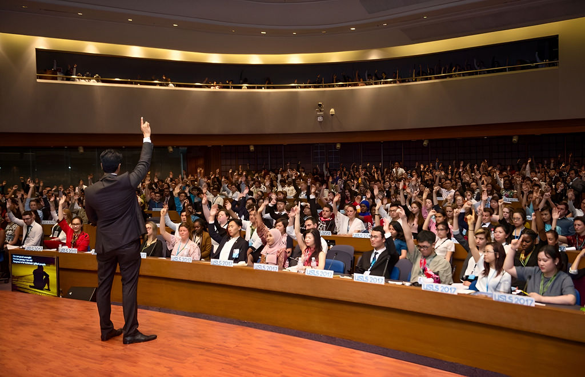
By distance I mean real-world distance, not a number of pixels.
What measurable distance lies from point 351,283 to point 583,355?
160cm

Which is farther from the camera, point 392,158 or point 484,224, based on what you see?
point 392,158

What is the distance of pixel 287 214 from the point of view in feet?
20.9

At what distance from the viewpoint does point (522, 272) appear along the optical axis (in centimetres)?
350

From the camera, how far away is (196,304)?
4.67m

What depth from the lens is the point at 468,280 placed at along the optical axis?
4.01 m

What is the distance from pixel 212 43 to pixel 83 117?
4593 mm

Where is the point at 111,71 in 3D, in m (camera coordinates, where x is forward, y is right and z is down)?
(15.22, -5.99, -3.89)

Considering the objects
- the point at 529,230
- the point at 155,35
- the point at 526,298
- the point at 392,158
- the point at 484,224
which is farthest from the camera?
the point at 392,158

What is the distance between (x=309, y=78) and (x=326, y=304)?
45.1 ft

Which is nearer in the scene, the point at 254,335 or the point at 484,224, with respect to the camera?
the point at 254,335

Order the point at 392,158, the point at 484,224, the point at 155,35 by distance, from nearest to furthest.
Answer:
the point at 484,224
the point at 155,35
the point at 392,158

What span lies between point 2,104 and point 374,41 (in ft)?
36.1

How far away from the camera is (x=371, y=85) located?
49.6 ft

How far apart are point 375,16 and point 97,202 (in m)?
12.1

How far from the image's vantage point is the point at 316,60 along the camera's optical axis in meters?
16.2

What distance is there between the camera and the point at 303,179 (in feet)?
39.3

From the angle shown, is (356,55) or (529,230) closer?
(529,230)

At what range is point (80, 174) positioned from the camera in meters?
15.2

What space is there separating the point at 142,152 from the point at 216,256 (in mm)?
2385

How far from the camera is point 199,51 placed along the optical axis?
49.7ft

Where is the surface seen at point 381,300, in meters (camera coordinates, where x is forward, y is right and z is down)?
(3.55, 0.68, 0.86)

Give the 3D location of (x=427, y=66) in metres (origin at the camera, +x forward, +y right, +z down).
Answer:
(15.48, 4.54, -4.11)
